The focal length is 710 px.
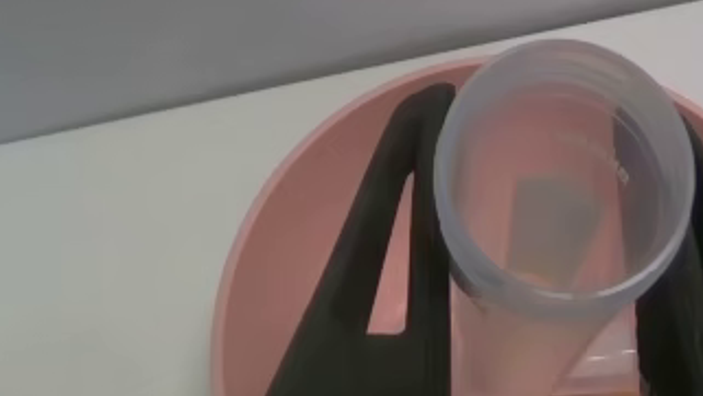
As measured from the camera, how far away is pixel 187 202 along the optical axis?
28.0 centimetres

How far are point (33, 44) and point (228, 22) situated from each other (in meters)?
0.065

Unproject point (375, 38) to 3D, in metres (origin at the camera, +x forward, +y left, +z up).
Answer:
(0.283, -0.010, 0.064)

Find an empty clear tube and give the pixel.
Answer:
(559, 237)

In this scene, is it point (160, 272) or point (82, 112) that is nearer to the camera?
point (160, 272)

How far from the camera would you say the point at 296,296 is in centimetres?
20.3

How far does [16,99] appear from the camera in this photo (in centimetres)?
28.5

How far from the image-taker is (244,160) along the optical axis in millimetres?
284

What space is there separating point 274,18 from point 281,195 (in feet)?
0.325

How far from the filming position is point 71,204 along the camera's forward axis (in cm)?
28.8

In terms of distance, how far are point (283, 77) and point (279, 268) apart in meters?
0.122

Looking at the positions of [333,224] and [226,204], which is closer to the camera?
[333,224]

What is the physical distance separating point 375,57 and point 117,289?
130 millimetres

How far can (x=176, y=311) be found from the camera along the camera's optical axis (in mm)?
261

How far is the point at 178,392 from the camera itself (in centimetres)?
24.8

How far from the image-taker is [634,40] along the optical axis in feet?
0.921

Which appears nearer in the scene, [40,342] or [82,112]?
[40,342]

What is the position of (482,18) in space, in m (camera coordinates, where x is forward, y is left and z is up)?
(0.283, -0.054, 0.074)
